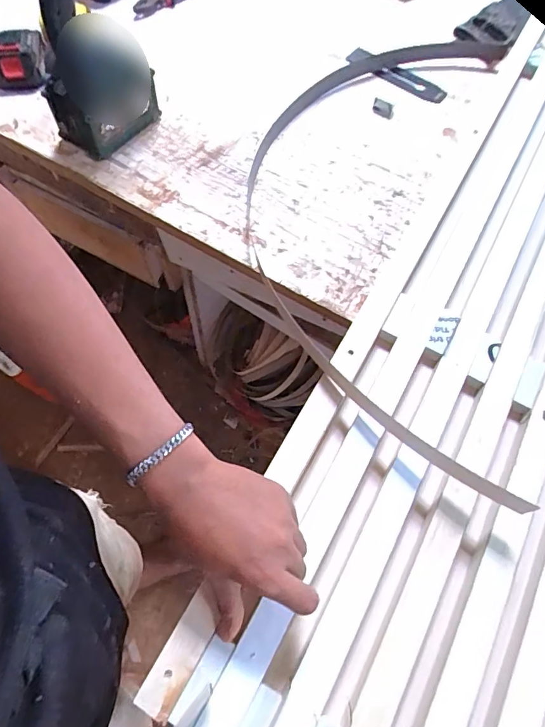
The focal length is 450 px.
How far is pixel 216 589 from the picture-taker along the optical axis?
0.352 metres

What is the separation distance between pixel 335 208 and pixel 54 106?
0.418 metres

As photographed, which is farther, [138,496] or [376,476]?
[138,496]

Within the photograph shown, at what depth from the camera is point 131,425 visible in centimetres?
31.7

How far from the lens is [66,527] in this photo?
36.2cm

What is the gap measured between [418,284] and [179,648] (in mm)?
451

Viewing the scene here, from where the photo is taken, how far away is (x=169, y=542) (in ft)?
3.848

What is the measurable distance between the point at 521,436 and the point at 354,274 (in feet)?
0.910

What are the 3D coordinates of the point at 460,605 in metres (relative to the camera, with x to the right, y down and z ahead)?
(0.167, 0.215, 0.399)

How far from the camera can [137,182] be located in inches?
25.59

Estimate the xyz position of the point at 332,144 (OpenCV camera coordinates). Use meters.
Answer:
(0.090, -0.329, 0.693)

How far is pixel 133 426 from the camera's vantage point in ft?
1.044

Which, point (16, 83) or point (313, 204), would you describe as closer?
point (313, 204)

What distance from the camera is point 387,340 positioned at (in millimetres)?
509

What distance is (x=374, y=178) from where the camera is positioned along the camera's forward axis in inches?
26.71

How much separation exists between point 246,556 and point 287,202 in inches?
19.59

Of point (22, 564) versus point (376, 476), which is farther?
point (376, 476)

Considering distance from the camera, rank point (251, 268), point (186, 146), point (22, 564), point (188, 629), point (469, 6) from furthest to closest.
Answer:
point (469, 6) > point (186, 146) > point (251, 268) > point (188, 629) > point (22, 564)

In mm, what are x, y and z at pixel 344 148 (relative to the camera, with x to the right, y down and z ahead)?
(108, -323, 693)

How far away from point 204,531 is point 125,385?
0.118 m

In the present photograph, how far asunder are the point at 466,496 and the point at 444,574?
0.073 meters

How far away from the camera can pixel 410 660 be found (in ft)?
1.236

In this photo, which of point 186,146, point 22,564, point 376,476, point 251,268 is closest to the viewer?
point 22,564
